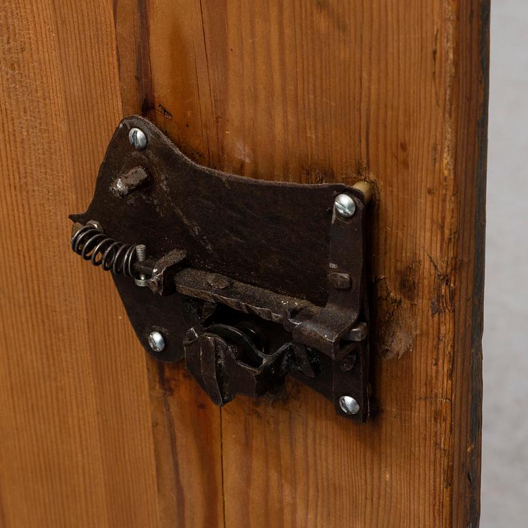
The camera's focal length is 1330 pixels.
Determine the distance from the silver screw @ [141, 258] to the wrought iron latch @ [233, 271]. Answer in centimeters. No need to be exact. About 5cm.
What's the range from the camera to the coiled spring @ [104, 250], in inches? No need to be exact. About 24in.
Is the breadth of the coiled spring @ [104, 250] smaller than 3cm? Yes.
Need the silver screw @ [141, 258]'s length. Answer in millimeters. About 19mm.
